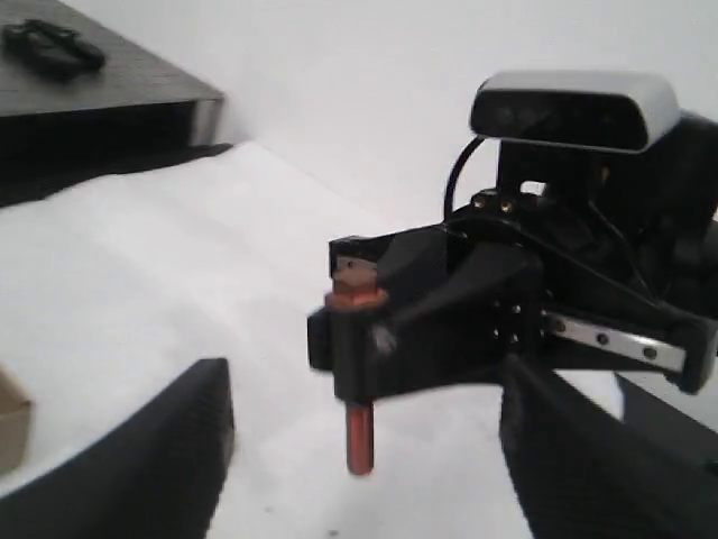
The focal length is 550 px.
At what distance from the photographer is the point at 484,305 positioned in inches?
7.36

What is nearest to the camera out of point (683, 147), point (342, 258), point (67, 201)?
point (683, 147)

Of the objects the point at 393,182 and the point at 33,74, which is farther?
the point at 393,182

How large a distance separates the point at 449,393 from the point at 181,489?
462 mm

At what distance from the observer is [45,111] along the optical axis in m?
0.55

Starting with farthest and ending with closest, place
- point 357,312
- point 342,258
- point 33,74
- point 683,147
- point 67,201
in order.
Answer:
1. point 33,74
2. point 67,201
3. point 342,258
4. point 683,147
5. point 357,312

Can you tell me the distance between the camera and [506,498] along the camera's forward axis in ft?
1.45

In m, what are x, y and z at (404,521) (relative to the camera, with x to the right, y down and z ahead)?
(0.030, 0.189, 0.381)

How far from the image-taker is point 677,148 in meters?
0.22

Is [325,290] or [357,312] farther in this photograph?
[325,290]

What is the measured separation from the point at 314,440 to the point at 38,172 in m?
0.40

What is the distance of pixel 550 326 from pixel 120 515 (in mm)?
161

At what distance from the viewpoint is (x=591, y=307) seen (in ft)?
0.65

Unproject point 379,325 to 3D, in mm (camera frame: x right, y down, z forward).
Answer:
(6, 24, 166)

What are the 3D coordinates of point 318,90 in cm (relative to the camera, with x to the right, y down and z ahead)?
(-5.9, -21.9, 78.1)

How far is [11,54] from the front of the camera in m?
0.61

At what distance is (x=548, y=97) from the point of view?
208mm

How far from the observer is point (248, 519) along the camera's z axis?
0.34 meters

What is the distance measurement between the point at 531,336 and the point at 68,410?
29.4 centimetres

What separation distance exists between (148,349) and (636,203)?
1.129ft

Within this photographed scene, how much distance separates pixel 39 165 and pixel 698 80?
27.39 inches

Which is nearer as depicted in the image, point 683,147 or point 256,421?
point 683,147

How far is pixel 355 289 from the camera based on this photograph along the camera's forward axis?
177mm
